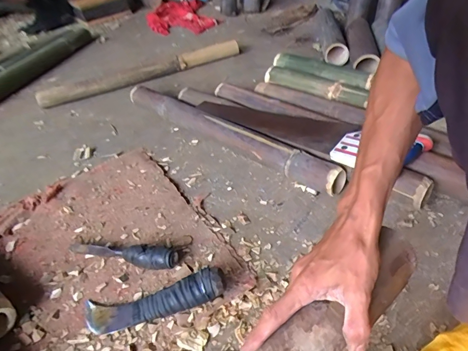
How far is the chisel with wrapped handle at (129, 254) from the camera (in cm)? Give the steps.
Endpoints: (71, 251), (179, 259)
True size ≈ 18.1 cm
Size in the image = sqrt((179 - 71)^2 + (259 - 251)^2) = 108 px
Focal length ≈ 360 px
Depth = focal length * true size / size in the image = 360 * 18.1 / 108 = 60.3 cm
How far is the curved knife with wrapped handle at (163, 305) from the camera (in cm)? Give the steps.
Endpoints: (85, 319), (224, 281)
True size ≈ 20.8 cm
Size in the image = sqrt((224 - 85)^2 + (319 - 281)^2) = 144 px
Depth = focal length * true size / size in the image = 360 * 20.8 / 144 = 52.0 cm
